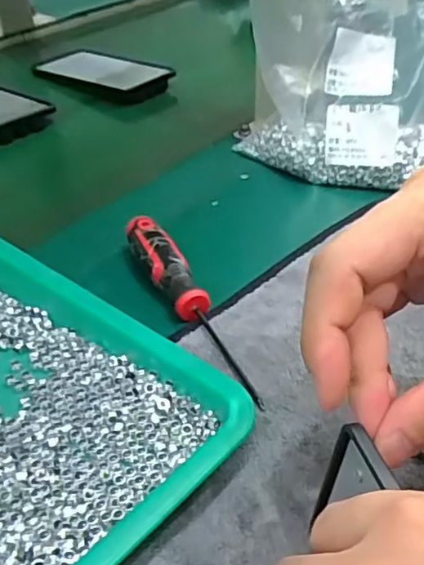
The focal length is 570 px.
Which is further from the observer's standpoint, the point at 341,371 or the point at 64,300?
the point at 64,300

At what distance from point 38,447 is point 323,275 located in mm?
145

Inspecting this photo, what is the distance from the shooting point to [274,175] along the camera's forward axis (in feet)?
1.477

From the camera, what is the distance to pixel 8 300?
32.2 cm

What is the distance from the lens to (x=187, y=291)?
313mm

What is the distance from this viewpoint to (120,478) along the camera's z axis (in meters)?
0.233

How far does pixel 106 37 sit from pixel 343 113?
1.360 ft

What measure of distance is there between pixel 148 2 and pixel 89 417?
0.669m

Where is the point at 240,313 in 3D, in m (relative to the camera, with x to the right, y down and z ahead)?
(0.017, 0.019, 0.321)

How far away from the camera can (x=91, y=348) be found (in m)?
0.289

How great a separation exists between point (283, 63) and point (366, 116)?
76 millimetres

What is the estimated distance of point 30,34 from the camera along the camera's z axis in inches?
26.83

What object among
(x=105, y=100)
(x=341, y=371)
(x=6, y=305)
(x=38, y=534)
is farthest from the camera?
(x=105, y=100)

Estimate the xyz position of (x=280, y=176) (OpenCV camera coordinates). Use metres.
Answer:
(0.053, -0.075, 0.448)

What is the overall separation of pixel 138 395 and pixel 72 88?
39.6 centimetres

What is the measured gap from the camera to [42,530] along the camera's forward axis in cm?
21.0

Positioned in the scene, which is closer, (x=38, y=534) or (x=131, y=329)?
(x=38, y=534)

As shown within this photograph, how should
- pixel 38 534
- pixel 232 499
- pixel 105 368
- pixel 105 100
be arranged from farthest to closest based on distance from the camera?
1. pixel 105 100
2. pixel 105 368
3. pixel 232 499
4. pixel 38 534

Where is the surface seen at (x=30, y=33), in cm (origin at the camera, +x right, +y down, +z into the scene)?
(-18.0, -24.4, 68.1)

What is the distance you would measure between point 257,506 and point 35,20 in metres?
0.612

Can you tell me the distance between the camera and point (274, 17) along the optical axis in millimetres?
436

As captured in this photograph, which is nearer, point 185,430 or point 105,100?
point 185,430

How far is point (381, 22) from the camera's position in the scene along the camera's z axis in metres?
0.425
